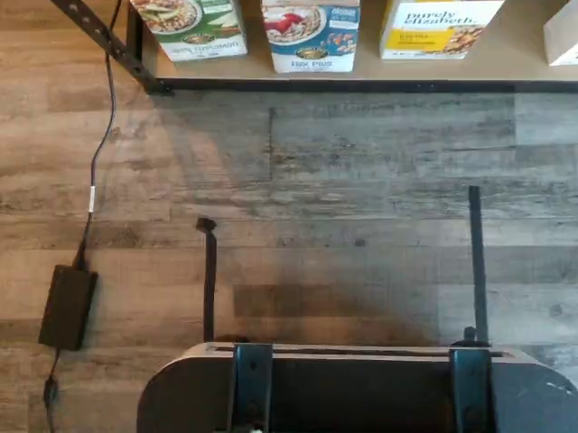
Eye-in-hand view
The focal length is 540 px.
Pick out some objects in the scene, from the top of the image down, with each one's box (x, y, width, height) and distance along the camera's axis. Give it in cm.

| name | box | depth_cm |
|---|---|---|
| white and yellow box | [380, 0, 124, 60] | 75.3 |
| green oatmeal box | [131, 0, 116, 61] | 77.7 |
| blue oatmeal box | [262, 0, 98, 73] | 75.2 |
| wooden shelf | [143, 0, 435, 90] | 86.8 |
| black power adapter | [38, 265, 60, 86] | 95.3 |

